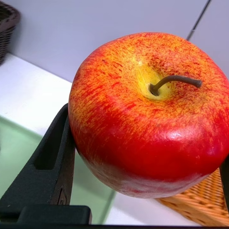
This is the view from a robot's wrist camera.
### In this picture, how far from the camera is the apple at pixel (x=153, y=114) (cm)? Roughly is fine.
7 centimeters.

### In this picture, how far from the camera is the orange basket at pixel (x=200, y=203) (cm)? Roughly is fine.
25 centimeters.

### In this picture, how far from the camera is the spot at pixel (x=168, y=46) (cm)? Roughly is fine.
9 centimeters.

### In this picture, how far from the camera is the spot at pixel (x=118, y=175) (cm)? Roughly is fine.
8 centimeters.

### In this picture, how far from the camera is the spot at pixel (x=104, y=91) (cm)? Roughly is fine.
8 centimeters.

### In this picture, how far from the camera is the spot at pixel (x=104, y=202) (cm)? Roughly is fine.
30 centimeters.

